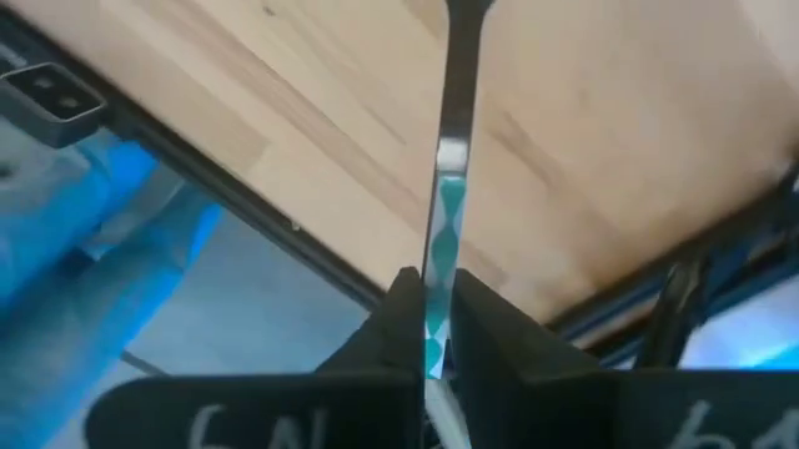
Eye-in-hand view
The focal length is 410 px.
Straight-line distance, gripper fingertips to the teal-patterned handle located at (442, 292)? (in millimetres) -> 14 millimetres
